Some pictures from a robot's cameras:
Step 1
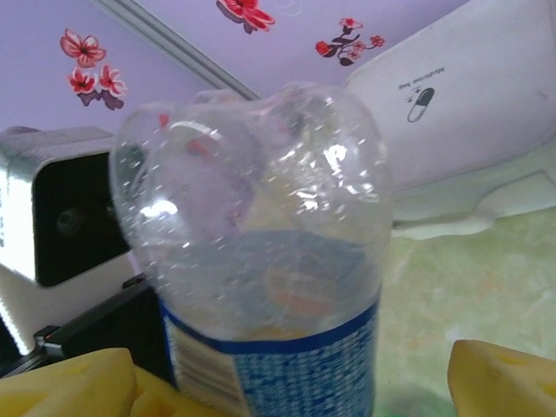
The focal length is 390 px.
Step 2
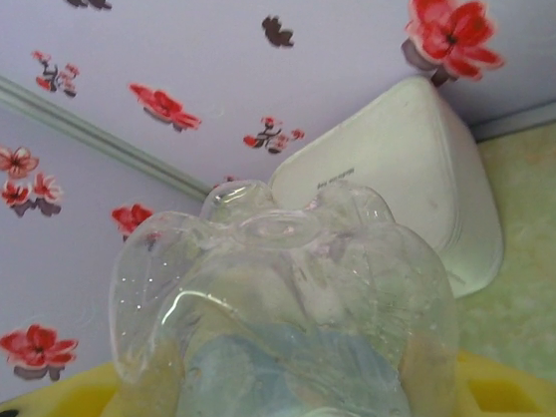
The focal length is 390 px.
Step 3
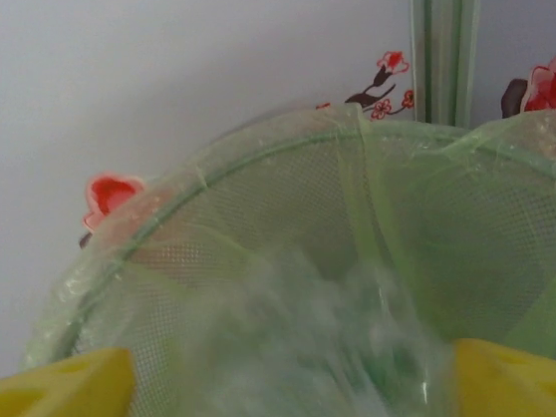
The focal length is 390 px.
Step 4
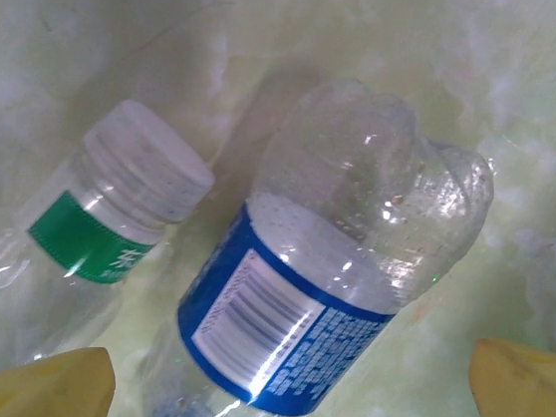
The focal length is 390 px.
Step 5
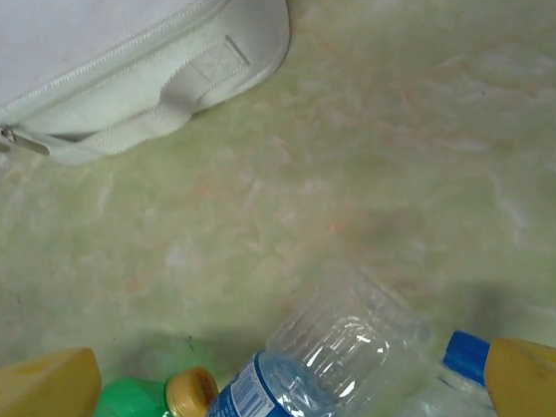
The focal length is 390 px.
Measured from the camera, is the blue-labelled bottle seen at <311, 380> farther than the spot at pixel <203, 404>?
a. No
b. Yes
a. No
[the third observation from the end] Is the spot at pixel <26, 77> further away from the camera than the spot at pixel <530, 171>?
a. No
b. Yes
b. Yes
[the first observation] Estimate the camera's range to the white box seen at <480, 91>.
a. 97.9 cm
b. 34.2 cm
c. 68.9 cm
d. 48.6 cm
b. 34.2 cm
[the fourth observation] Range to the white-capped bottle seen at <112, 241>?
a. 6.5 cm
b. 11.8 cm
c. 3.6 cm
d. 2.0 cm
b. 11.8 cm
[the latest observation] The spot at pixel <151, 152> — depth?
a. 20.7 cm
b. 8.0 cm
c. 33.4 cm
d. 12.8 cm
c. 33.4 cm
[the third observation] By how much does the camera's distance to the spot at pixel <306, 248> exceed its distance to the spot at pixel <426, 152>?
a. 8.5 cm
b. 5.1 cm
a. 8.5 cm
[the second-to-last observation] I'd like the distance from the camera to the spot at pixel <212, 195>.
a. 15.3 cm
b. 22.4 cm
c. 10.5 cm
a. 15.3 cm
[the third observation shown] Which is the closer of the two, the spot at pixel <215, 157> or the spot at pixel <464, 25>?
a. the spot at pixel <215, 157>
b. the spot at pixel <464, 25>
a. the spot at pixel <215, 157>
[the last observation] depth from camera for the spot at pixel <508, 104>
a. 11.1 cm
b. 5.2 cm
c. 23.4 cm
c. 23.4 cm
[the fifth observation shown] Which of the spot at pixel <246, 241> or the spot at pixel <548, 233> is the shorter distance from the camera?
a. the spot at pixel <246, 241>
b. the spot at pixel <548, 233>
b. the spot at pixel <548, 233>
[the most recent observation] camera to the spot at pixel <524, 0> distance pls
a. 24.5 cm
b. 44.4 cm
a. 24.5 cm
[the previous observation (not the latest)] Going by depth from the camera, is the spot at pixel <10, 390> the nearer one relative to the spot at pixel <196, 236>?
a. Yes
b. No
a. Yes
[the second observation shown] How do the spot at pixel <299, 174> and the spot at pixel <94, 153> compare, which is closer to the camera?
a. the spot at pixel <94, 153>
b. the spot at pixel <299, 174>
b. the spot at pixel <299, 174>
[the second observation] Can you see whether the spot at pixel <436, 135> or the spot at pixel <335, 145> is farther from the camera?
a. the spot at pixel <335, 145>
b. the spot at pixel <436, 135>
a. the spot at pixel <335, 145>
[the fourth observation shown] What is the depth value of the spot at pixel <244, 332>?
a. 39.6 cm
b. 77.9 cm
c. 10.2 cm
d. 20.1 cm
c. 10.2 cm
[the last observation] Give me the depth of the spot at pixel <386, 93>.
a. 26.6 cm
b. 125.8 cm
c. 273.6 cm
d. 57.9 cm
a. 26.6 cm
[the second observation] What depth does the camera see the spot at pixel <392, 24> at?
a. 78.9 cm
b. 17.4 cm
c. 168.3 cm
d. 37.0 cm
d. 37.0 cm
